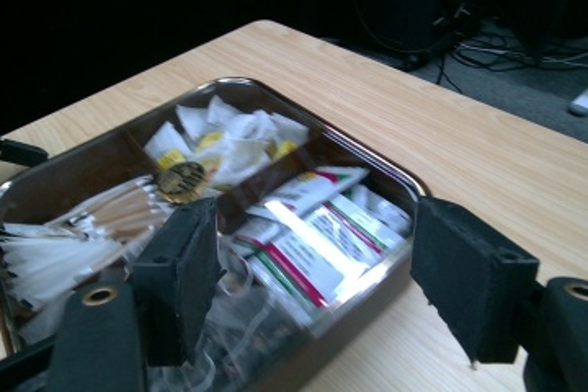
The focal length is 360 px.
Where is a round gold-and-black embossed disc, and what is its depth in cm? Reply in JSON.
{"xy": [180, 180], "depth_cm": 23.0}
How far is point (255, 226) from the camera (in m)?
0.256
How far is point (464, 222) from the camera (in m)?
0.083
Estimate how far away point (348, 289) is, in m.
0.193
